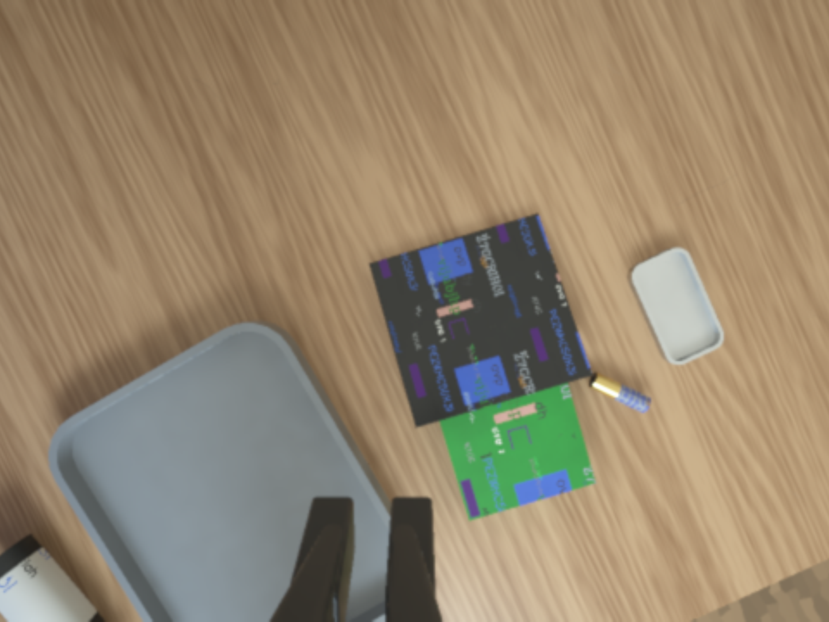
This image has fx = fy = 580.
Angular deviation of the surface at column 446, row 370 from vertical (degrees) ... 78 degrees
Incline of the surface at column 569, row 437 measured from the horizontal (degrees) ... 0 degrees
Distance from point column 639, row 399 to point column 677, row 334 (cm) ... 6 cm
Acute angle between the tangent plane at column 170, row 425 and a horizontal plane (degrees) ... 0 degrees
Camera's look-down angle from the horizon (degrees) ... 87 degrees
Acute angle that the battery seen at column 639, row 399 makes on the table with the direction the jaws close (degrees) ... 25 degrees
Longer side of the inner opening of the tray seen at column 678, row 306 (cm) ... 8 cm
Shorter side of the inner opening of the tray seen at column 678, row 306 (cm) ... 5 cm
